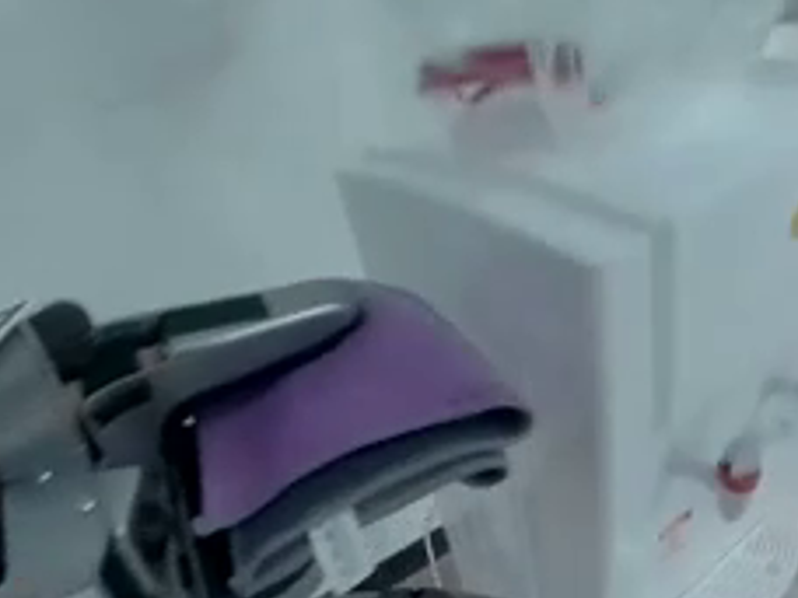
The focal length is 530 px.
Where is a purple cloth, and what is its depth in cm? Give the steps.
Position in the image: (407, 372)
Edge pixels: (201, 445), (469, 345)
Size in the image = √((469 − 201)² + (445 − 345)²) = 286 px
True size ≈ 9.9 cm
Depth = focal length × true size / size in the image = 530 × 9.9 / 286 = 18.3 cm
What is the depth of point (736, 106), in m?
0.259
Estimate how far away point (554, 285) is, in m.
0.193
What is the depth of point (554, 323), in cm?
20.6
